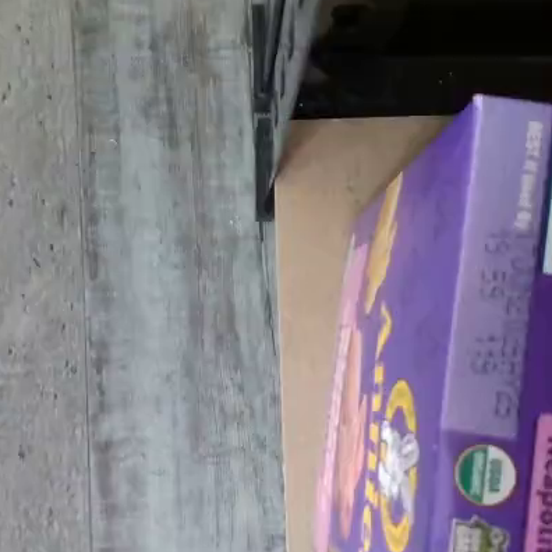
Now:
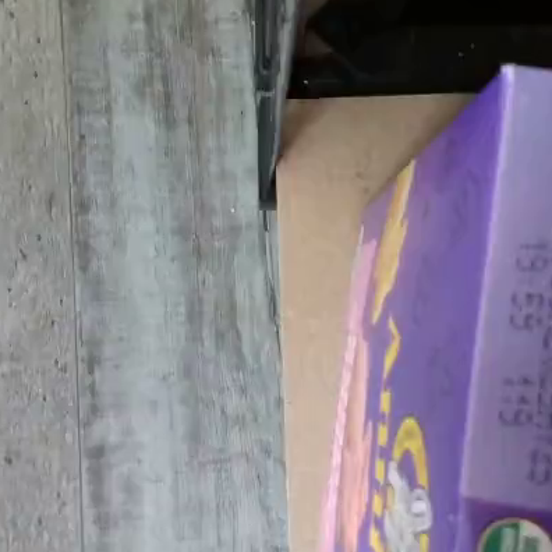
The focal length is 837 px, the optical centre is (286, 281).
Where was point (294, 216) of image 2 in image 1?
[291, 226]
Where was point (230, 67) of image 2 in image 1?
[230, 91]
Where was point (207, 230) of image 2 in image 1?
[207, 241]
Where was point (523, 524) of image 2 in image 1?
[490, 449]
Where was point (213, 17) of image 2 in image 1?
[214, 45]
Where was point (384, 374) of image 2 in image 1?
[376, 353]
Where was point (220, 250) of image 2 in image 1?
[220, 258]
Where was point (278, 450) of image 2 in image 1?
[273, 444]
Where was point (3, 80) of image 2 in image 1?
[19, 101]
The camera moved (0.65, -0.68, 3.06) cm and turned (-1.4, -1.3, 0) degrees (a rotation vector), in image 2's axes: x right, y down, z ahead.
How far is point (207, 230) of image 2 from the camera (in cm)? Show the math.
Same point in image 1: (207, 241)
Lens distortion: small
With the camera's turn undone = (207, 241) rotated by (1.4, 1.3, 0) degrees = (226, 221)
Disparity in x = 226 - 207 = 19 px
Pixels from centre = 226 - 286 = -60 px
Depth = (focal length × move right - pixels from centre × move ahead) / disparity = (837 × 0.65 - (-60) × 3.06) / 19 = (544.05 - (-183.6)) / 19 = 727.65 / 19 = 38.3 cm
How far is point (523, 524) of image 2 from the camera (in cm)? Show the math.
Same point in image 1: (490, 449)
Lens distortion: small
With the camera's turn undone = (490, 449) rotated by (1.4, 1.3, 0) degrees = (509, 429)
Disparity in y = 429 - 524 = -95 px
Pixels from centre = 429 - 281 = 148 px
Depth = (focal length × move down - pixels from centre × move ahead) / disparity = (837 × (-0.68) - 148 × 3.06) / (-95) = (-569.16 - 452.88) / (-95) = -1022.04 / (-95) = 10.8 cm
